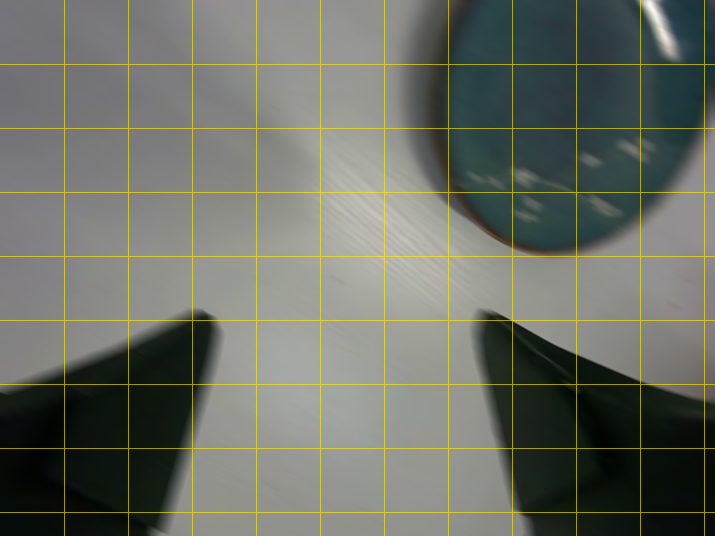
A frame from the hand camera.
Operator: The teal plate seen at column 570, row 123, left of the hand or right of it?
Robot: Right, I think.
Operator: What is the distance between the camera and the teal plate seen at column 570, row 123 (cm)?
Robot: That's 30.9 cm.
